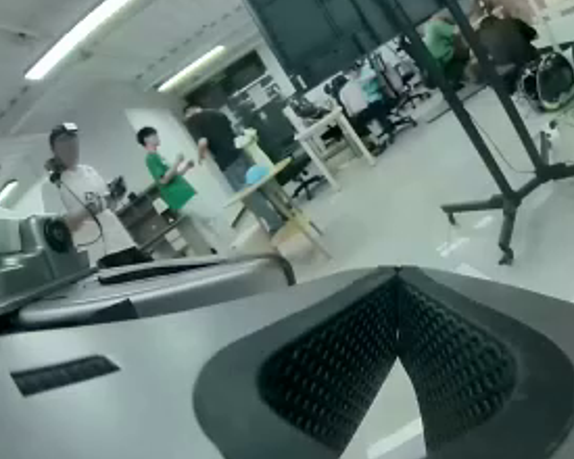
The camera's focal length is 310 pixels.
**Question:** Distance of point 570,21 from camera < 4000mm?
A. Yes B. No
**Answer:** A

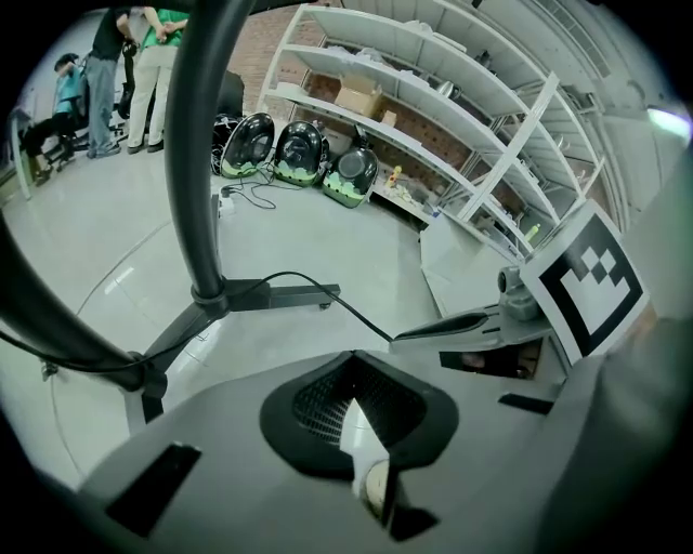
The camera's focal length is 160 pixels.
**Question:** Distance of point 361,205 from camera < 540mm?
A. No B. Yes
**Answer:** A

